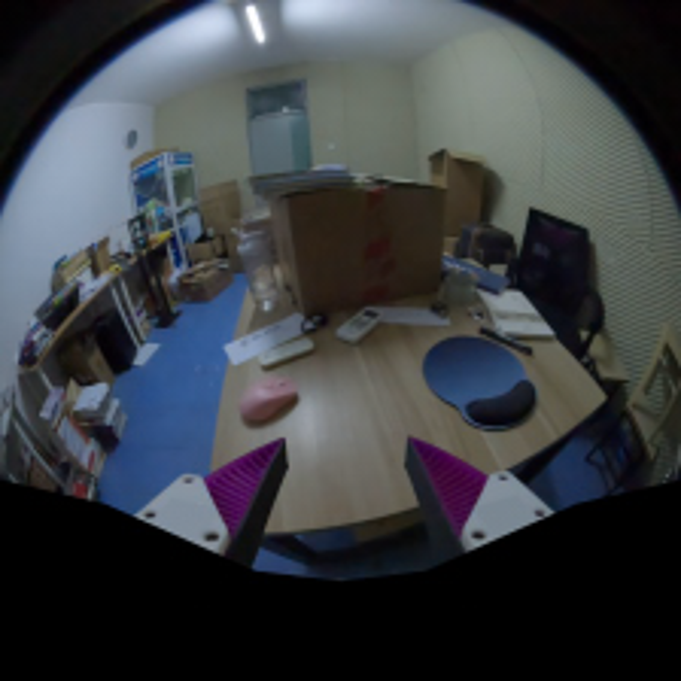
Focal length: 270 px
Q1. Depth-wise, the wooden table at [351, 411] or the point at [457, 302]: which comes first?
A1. the wooden table at [351, 411]

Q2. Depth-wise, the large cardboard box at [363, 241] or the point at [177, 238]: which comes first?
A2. the large cardboard box at [363, 241]

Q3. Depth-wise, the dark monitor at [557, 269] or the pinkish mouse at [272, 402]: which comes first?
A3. the pinkish mouse

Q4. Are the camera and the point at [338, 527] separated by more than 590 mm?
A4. no

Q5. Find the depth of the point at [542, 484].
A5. 75.4 cm

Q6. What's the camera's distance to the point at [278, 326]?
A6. 65.4 cm

